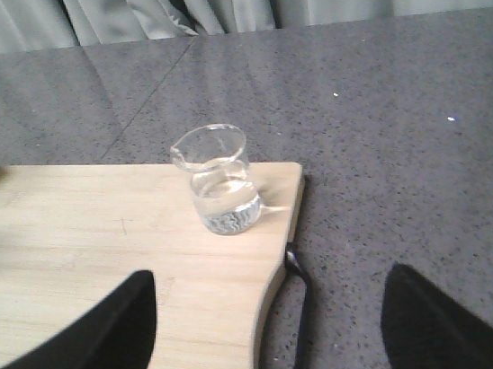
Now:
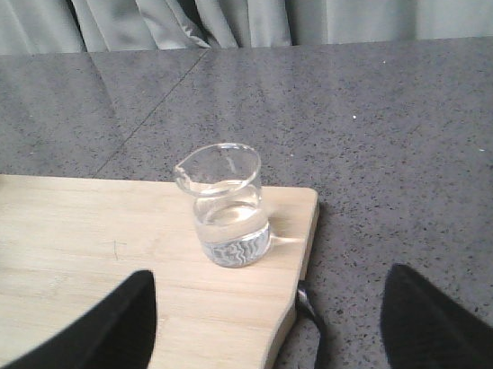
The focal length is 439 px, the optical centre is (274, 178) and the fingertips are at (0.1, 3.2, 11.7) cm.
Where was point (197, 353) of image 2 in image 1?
[200, 307]
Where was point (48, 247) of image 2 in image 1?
[63, 227]
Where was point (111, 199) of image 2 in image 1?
[116, 182]
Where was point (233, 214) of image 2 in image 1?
[226, 187]
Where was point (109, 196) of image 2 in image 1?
[114, 179]
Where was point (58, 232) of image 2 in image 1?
[71, 214]
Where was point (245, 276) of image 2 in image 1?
[239, 241]
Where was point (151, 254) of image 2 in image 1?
[156, 228]
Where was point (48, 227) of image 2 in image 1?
[61, 210]
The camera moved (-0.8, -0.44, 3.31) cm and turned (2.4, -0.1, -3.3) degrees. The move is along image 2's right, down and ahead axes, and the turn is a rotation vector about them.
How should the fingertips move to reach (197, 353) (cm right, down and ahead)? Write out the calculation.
In image 1: (200, 307)
Lens distortion: small
Without the rotation = (200, 307) rotated by (-2.4, 0.1, 3.3) degrees = (192, 323)
Parallax in y = 323 - 353 = -30 px
Pixels from centre = 323 - 178 = 145 px
Depth = (focal length * move down - pixels from centre * move ahead) / parallax = (439 * (-0.44) - 145 * 3.31) / (-30) = (-193.16 - 479.95) / (-30) = -673.11 / (-30) = 22.4 cm
Right of the camera = (x - centre x) * depth / focal length = (197 - 274) * 22.4 / 439 = -3.9 cm
Down from the camera = (y - centre y) * depth / focal length = (353 - 178) * 22.4 / 439 = 8.9 cm
Offset = (right, down, depth) - fingertips = (-3.9, 8.9, 22.4) - (0.1, 3.2, 11.7) = (-4.0, 5.7, 10.7) cm
Between the fingers? no
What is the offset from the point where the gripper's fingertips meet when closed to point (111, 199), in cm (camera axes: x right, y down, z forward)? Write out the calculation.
In image 1: (116, 182)
Lens distortion: small
Without the rotation = (116, 182) rotated by (-2.4, 0.1, 3.3) degrees = (116, 191)
Parallax in y = 191 - 199 = -8 px, too small to triangulate
Depth ≈ 33.5 cm
Right of the camera = (x - centre x) * depth / focal length = (111 - 274) * 33.5 / 439 = -12.4 cm
Down from the camera = (y - centre y) * depth / focal length = (199 - 178) * 33.5 / 439 = 1.6 cm
Offset = (right, down, depth) - fingertips = (-12.4, 1.6, 33.5) - (0.1, 3.2, 11.7) = (-12.5, -1.6, 21.8) cm
Between the fingers? no
